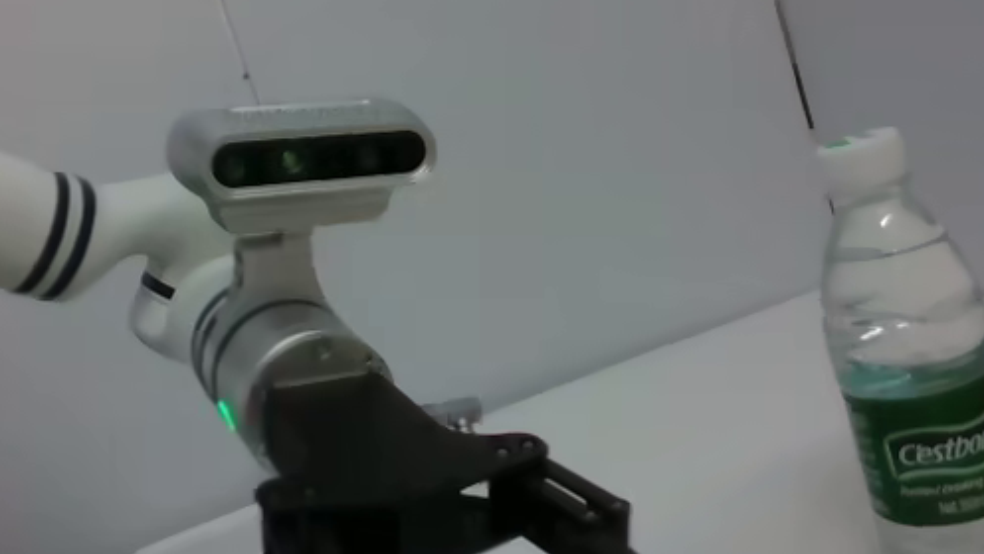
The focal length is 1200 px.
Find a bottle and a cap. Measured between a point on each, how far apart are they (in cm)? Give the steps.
Bottle: pixel (911, 341), depth: about 45.6 cm
Cap: pixel (862, 163), depth: about 45.5 cm
Gap in the image plane: about 7.0 cm
Depth gap = 45.6 - 45.5 = 0.1 cm
Straight-line distance = sqrt(gap in the image plane^2 + depth gap^2) = sqrt(7.0^2 + 0.1^2) = 7.0 cm
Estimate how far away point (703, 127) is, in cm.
93.7
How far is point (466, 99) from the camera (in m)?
0.90
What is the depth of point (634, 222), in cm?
93.4
